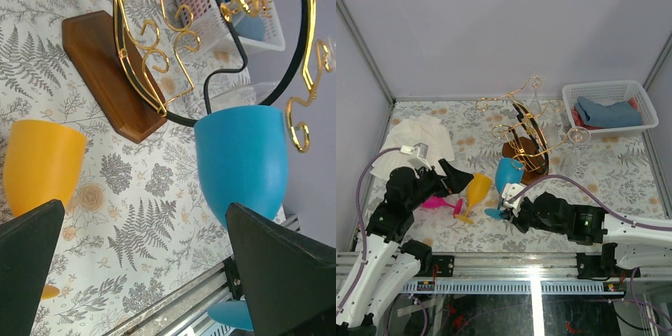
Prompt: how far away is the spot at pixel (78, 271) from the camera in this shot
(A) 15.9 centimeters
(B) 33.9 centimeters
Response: (B) 33.9 centimeters

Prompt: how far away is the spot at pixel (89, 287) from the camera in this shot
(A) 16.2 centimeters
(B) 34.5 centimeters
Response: (B) 34.5 centimeters

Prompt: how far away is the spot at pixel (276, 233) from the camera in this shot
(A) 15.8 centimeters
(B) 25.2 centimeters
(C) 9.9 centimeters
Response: (C) 9.9 centimeters

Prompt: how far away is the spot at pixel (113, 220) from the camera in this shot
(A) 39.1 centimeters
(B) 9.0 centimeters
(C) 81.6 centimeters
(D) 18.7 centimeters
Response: (A) 39.1 centimeters

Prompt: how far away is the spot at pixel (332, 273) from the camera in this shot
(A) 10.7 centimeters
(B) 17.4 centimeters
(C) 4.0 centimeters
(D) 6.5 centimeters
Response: (D) 6.5 centimeters

